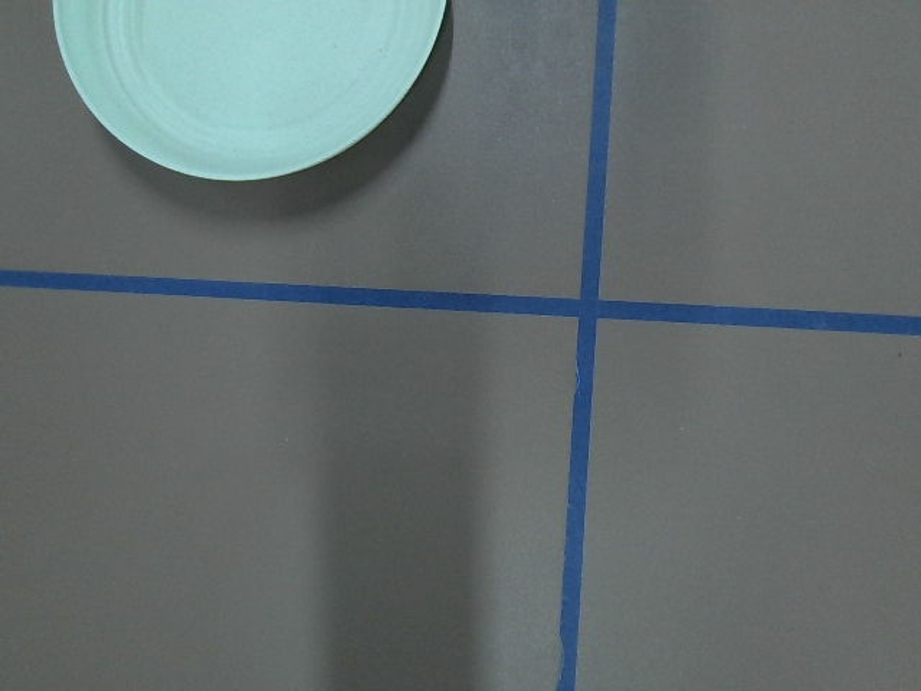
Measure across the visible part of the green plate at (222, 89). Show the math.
True span ~ 18.9 cm
Edges: (78, 89), (407, 89)
Apparent span = 407 - 78 = 329 px
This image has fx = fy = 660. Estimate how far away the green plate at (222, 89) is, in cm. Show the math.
Distance = focal length * true span / apparent span = 660 * 18.9 / 329 = 37.9 cm
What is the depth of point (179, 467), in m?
0.396
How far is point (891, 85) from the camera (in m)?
0.361
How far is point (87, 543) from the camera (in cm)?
40.1
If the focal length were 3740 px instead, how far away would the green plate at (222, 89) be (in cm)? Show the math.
Distance = focal length * true span / apparent span = 3740 * 18.9 / 329 = 214.9 cm
